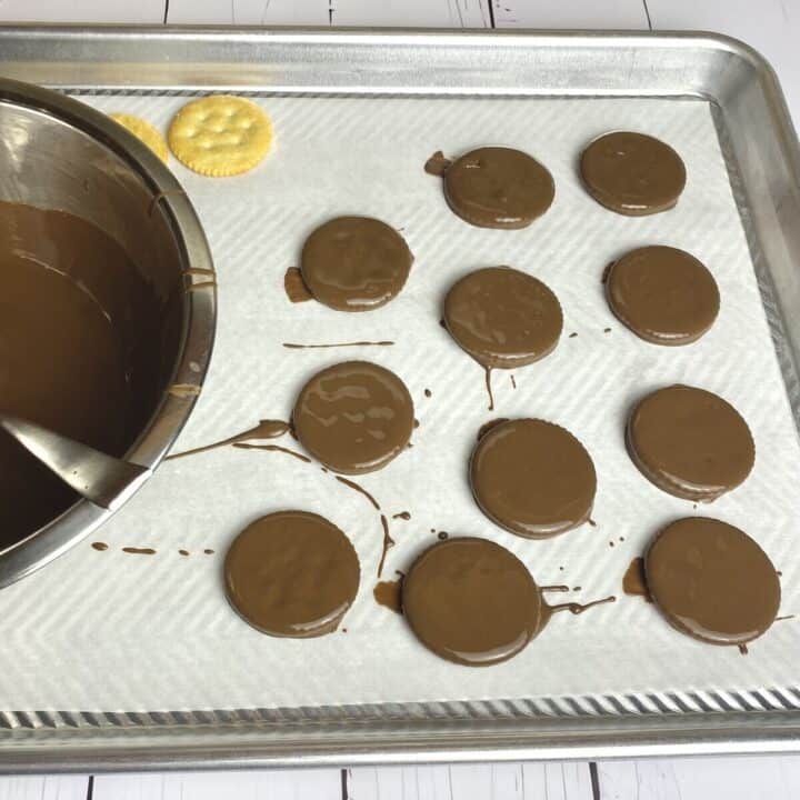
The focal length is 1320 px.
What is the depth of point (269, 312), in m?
0.563
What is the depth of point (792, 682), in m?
0.501
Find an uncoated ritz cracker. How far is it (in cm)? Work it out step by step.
Pixel: (220, 136)
Edges: (168, 137), (271, 133)
Span in pixels = √((271 - 168)² + (137 - 133)²) = 103 px
Actual span ≈ 4.7 cm
Distance = focal length × actual span / span in pixels = 1320 × 4.7 / 103 = 60.2 cm
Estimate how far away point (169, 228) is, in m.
0.476
